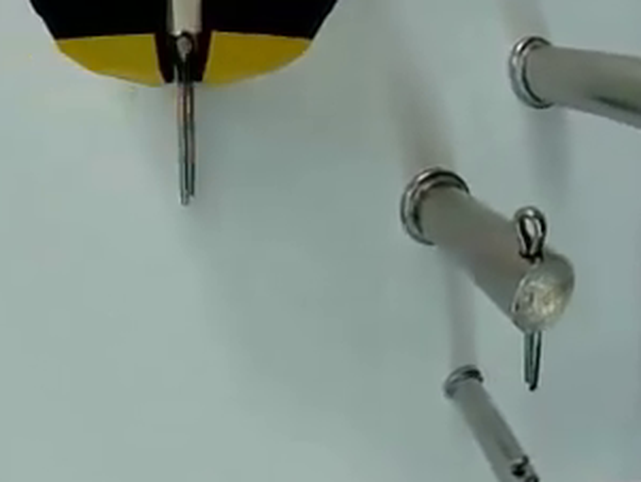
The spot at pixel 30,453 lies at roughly 17 centimetres from the camera.
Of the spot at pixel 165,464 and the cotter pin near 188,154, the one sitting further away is the spot at pixel 165,464.
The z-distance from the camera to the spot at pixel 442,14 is 13 centimetres.
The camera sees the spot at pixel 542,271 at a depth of 9 centimetres.
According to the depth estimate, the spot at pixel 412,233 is 16 centimetres from the camera.
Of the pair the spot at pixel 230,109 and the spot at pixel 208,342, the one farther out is the spot at pixel 208,342.
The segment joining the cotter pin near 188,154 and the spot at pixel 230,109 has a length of 2 centimetres.
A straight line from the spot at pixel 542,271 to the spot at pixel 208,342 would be 12 centimetres long.
